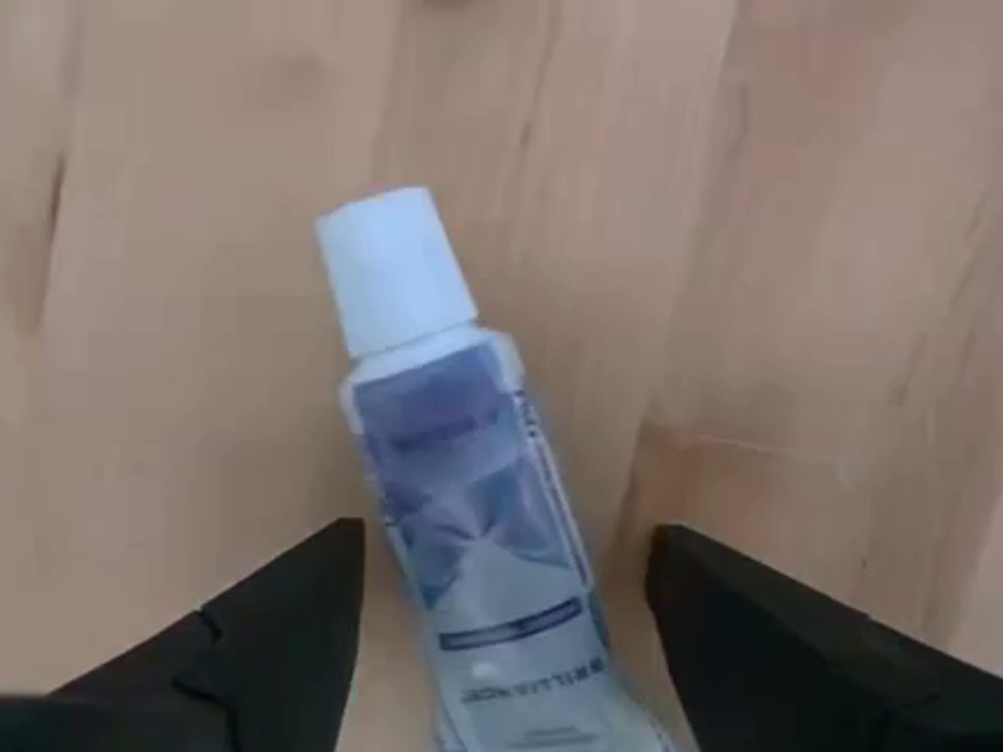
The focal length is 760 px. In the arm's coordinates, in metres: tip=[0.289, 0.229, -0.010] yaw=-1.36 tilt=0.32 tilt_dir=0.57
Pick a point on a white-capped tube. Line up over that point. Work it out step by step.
White-capped tube: at (458, 521)
Spot straight below the gripper: (527, 547)
Offset right in the picture: about -0.009 m
Offset up in the picture: about 0.008 m
Picture right, in the arm's axes = (cos(yaw), sin(yaw)) = (cos(-1.36), sin(-1.36)) = (0.209, -0.978)
Picture up, in the arm's axes = (-sin(yaw), cos(yaw)) = (0.978, 0.209)
Move = offset right * picture right + offset up * picture up = -0.009 * (0.209, -0.978) + 0.008 * (0.978, 0.209) = (0.006, 0.010) m
Goal = tip + move = (0.289, 0.229) + (0.006, 0.010) = (0.295, 0.239) m
Distance to move = sqrt(0.006^2 + 0.010^2) = 0.012 m
Lined up before moving (within 0.02 m)? 0.012 < 0.02, so yes
